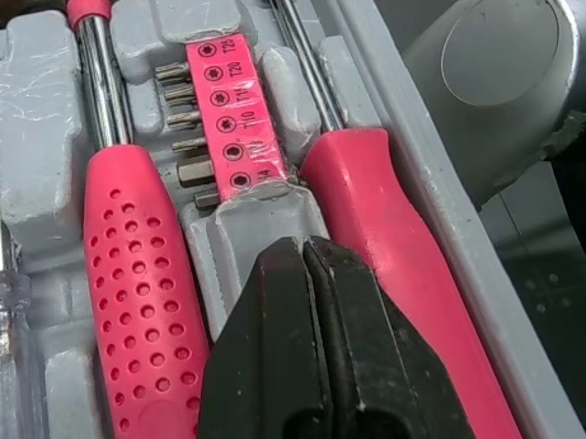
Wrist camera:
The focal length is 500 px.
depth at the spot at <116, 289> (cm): 9.8
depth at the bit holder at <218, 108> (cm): 11.7
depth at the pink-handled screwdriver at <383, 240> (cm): 10.3
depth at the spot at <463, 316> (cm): 9.9
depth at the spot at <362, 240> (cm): 10.3
